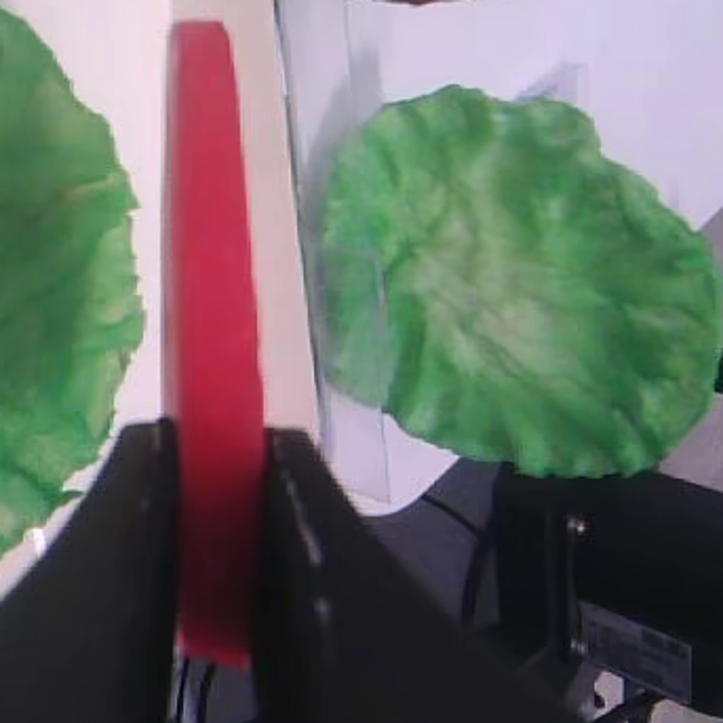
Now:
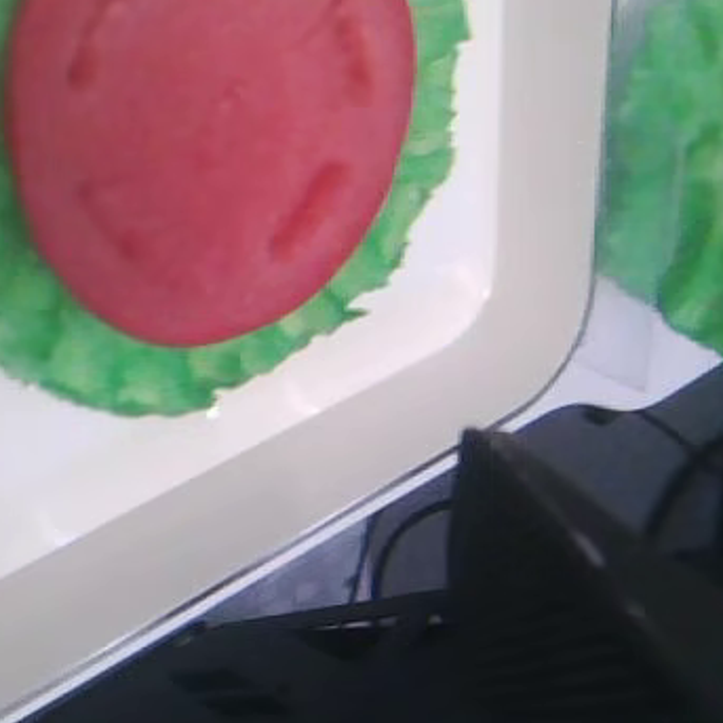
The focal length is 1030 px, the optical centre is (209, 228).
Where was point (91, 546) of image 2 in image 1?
out of view
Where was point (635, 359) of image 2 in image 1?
[376, 471]
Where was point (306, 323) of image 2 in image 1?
[16, 518]
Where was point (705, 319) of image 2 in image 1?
[434, 421]
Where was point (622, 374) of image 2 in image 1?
[367, 488]
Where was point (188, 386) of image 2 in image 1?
out of view
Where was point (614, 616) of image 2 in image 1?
on the gripper
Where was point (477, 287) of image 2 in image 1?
hidden
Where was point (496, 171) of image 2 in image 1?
hidden
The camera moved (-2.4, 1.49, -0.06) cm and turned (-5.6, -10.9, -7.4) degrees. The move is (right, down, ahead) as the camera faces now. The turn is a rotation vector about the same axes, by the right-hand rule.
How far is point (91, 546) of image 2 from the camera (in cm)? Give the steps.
Match in image 1: out of view, so can't triangulate
Depth by eye ~ 23.0 cm
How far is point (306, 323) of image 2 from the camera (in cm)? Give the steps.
Match in image 1: (16, 518)
Lens distortion: small
With the camera's turn undone = (16, 518) rotated by (5.6, 10.9, 7.4) degrees = (188, 394)
Disparity in x = 188 - 306 = -118 px
Pixels from centre = 188 - 209 = -21 px
Depth = (focal length * move right - pixels from centre * move ahead) / disparity = (1030 * (-2.4) - (-21) * (-0.06)) / (-118) = (-2472 - 1.26) / (-118) = -2473.26 / (-118) = 21.0 cm
